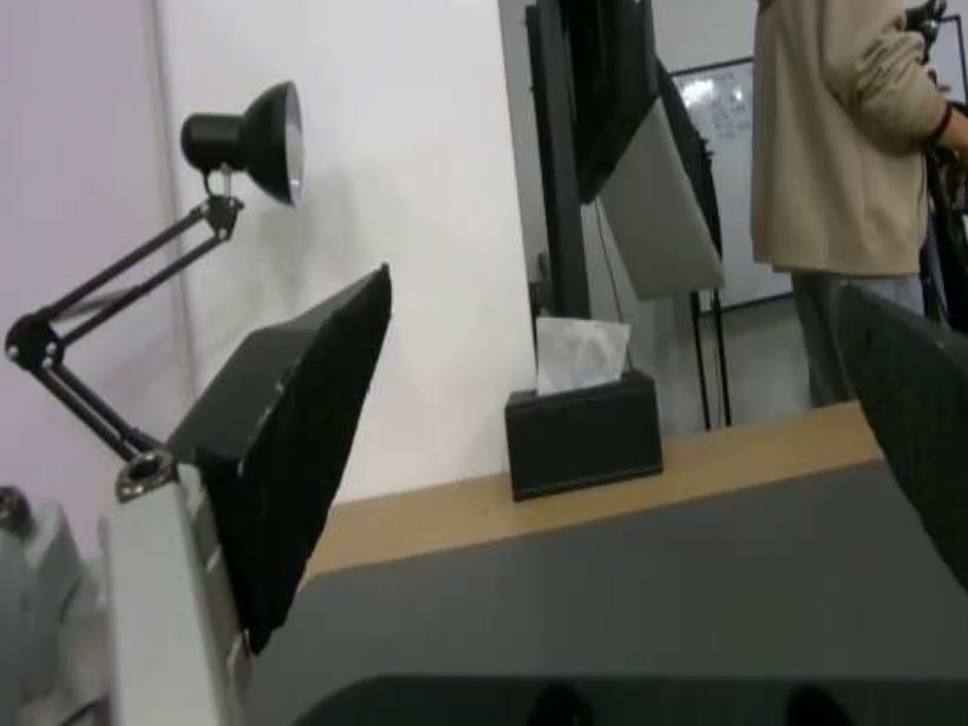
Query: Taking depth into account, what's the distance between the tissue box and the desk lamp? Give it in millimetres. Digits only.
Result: 520
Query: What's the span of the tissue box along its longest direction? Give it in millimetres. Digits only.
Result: 197
